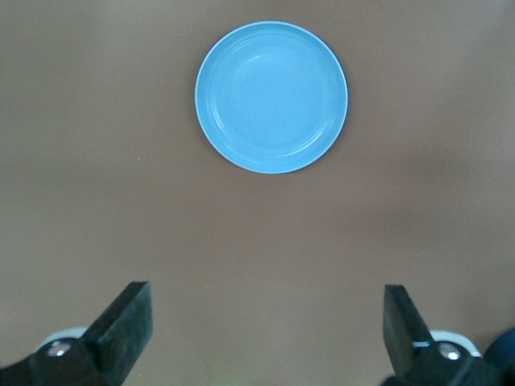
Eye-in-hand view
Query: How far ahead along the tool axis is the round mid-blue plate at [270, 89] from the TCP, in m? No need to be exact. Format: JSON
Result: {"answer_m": 0.38}
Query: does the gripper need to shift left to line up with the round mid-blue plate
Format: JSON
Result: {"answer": true}
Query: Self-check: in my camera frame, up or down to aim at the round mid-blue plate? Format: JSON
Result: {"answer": "up"}
